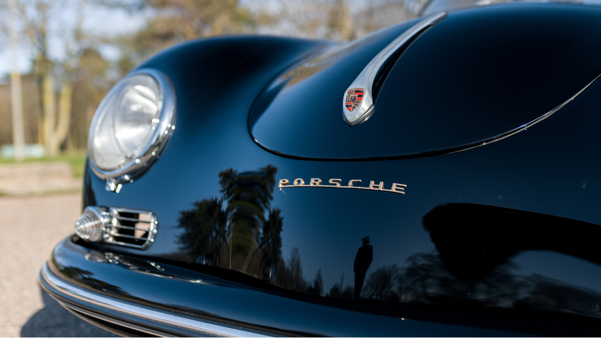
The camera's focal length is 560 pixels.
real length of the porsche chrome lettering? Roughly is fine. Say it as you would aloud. one hundred sixty-six millimetres
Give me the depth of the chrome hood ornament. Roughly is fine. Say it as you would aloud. eight hundred twenty-two millimetres
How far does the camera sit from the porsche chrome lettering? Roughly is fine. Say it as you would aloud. seven hundred thirty-six millimetres
